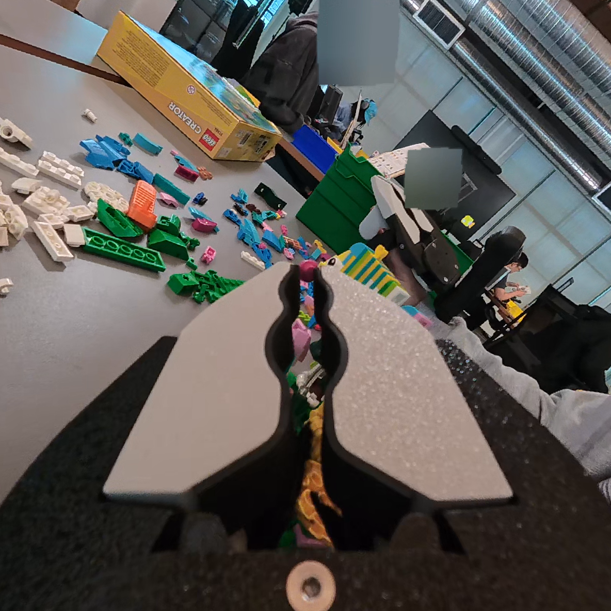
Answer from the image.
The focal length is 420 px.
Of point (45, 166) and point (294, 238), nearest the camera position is point (45, 166).
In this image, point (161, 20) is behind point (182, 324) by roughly 3632 mm.
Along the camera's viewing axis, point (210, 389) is 82 mm out.
